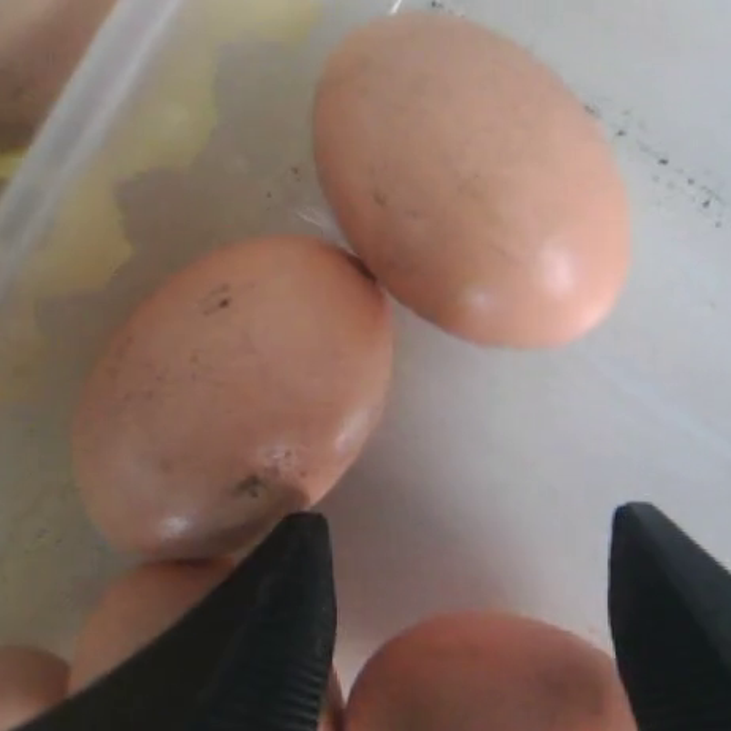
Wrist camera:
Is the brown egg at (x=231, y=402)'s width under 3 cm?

no

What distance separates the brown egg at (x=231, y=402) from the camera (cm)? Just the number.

11.4

